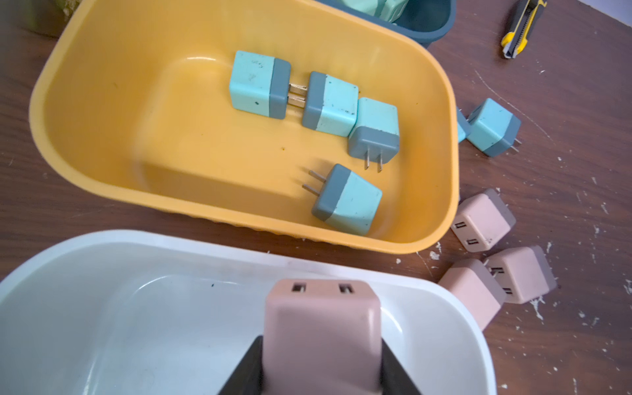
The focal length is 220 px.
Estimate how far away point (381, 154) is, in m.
0.20
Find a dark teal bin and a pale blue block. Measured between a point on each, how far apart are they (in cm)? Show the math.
Dark teal bin: at (424, 22), depth ≈ 23.6 cm
Pale blue block: at (253, 66), depth ≈ 18.2 cm
Gap in the image plane ≈ 18.4 cm
Depth gap = 23.6 - 18.2 = 5.4 cm
Distance = sqrt(gap in the image plane^2 + depth gap^2) = sqrt(18.4^2 + 5.4^2) = 19.2 cm
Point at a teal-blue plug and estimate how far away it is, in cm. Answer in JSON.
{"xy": [494, 124], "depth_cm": 23.7}
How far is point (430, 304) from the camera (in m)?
0.14
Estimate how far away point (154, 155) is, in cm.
17.2
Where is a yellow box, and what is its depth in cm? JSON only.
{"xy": [139, 129], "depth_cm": 17.0}
